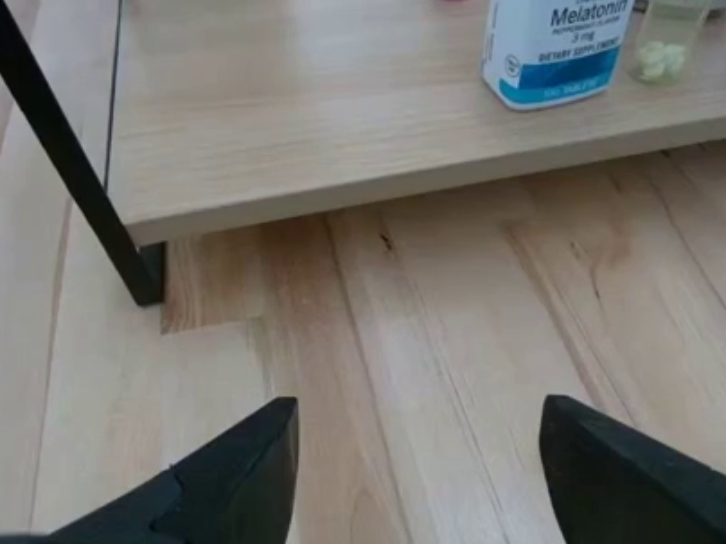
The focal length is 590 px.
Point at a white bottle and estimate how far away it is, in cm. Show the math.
Pixel: (554, 35)
Edge pixels: (486, 52), (619, 52)
Size in the image = 619 - 486 = 133 px
Actual size ≈ 5.2 cm
Depth = focal length · actual size / size in the image = 590 · 5.2 / 133 = 23.1 cm
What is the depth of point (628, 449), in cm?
8.1
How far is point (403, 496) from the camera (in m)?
0.20
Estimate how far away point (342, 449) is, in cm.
20.8
